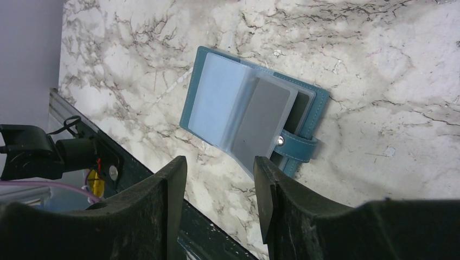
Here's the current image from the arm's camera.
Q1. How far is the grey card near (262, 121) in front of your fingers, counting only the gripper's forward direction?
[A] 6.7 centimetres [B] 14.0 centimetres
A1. A

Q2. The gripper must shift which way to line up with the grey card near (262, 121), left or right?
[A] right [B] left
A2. A

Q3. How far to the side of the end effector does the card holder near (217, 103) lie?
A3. 0.8 centimetres left

